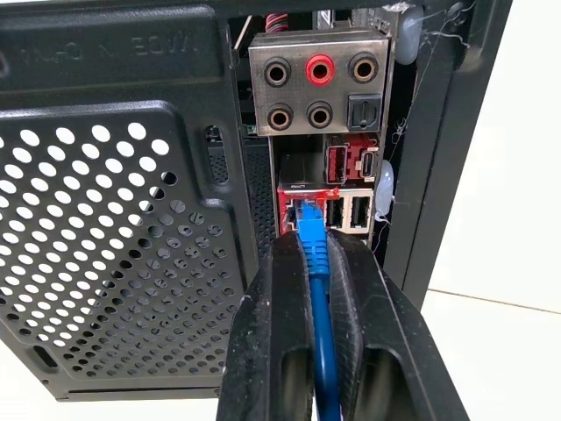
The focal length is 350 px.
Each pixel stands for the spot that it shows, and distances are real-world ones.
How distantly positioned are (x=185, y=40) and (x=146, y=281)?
0.09 metres

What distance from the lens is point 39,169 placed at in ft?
0.34

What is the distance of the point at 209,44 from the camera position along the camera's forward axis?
0.09m

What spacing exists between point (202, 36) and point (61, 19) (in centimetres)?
3.2

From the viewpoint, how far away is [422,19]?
0.275 feet

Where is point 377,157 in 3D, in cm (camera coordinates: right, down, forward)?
(3.1, -1.7, 10.8)

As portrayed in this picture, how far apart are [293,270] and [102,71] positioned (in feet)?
0.23

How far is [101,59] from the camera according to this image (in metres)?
0.09

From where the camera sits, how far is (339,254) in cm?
7.6

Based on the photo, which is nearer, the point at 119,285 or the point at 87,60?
the point at 87,60

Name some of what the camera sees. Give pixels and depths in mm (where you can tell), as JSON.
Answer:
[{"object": "round audio jacks", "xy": [320, 68], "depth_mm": 96}, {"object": "thin blue ethernet cable", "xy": [315, 254]}, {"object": "small red-framed port", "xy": [302, 200], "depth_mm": 117}]

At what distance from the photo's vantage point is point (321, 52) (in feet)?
0.30

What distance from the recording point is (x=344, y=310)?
2.67 inches

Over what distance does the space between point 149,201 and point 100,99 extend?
0.112ft

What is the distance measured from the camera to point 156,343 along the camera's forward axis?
0.16m

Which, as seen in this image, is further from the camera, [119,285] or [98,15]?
[119,285]

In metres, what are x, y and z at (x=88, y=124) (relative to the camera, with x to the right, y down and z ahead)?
(-0.052, -0.025, 0.096)

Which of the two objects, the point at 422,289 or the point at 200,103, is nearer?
the point at 200,103
